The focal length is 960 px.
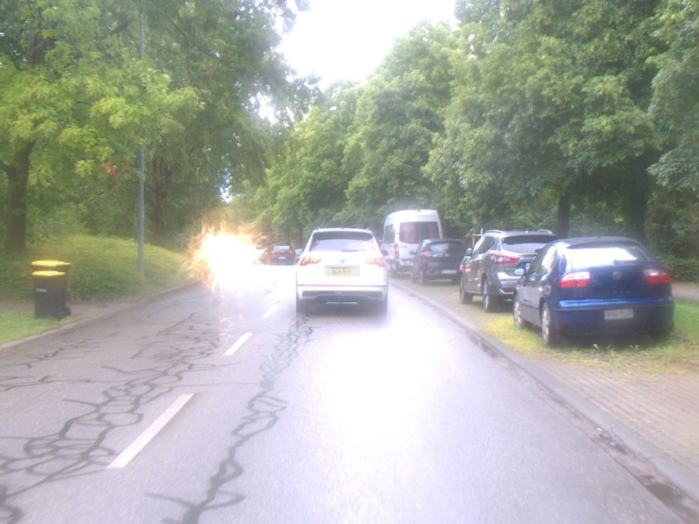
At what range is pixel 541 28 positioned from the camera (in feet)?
89.8

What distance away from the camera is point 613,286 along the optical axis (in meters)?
12.3

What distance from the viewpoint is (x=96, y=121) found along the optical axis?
2168 cm

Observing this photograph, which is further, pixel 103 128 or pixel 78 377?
pixel 103 128

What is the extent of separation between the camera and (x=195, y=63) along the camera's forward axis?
25.9 metres

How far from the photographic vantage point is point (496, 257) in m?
19.0

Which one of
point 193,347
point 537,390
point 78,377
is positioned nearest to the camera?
point 537,390

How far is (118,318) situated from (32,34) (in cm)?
921

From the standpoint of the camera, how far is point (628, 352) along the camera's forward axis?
11929 mm

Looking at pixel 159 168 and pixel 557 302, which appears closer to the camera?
pixel 557 302

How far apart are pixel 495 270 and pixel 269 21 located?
746 centimetres

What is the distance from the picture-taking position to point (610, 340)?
44.3 ft

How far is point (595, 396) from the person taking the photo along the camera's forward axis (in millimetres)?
8977

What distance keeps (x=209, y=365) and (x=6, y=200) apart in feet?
64.2

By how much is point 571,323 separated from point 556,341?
0.46 meters

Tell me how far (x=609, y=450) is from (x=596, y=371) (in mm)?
3732

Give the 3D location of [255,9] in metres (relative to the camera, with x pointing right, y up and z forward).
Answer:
(-2.21, 5.69, 22.58)

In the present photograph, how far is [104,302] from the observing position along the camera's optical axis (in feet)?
77.2

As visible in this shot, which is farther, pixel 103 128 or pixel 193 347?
pixel 103 128

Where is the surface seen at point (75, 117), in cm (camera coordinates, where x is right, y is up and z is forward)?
(-624, 314, 2196)

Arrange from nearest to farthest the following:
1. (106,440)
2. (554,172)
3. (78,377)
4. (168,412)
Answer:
(106,440) < (168,412) < (78,377) < (554,172)

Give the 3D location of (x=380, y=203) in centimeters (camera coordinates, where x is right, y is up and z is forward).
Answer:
(199, 364, 6216)

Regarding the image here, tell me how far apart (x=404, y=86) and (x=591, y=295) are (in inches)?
1941
